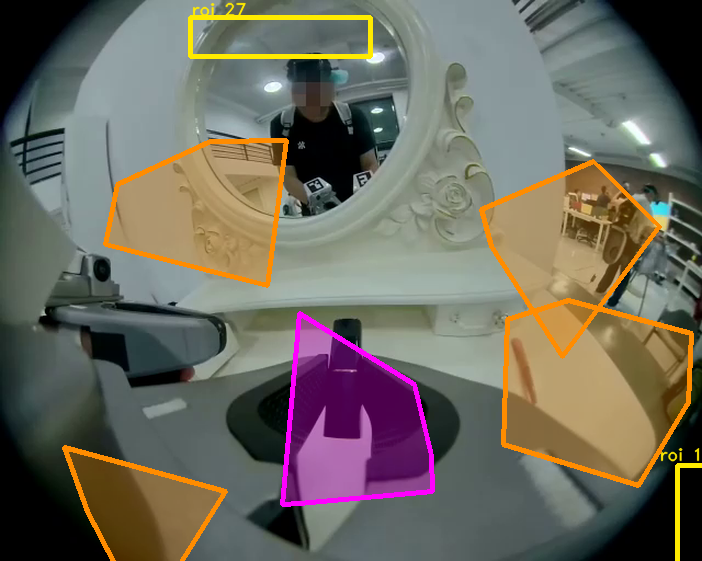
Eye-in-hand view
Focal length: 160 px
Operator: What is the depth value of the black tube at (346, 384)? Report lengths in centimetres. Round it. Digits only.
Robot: 10
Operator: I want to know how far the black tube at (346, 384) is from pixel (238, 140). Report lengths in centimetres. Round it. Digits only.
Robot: 521
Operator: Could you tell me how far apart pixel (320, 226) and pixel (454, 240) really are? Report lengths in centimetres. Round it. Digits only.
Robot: 23
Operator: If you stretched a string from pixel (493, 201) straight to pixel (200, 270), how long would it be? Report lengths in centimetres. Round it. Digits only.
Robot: 73
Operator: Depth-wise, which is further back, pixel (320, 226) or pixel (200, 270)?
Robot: pixel (200, 270)
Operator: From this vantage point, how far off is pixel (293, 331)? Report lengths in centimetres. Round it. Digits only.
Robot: 30
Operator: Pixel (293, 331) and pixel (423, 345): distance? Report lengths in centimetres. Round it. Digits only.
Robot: 23
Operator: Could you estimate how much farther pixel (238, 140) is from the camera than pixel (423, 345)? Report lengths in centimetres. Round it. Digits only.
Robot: 272
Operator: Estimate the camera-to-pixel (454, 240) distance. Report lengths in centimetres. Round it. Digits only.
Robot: 26
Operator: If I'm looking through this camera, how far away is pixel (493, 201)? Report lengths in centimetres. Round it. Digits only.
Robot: 21
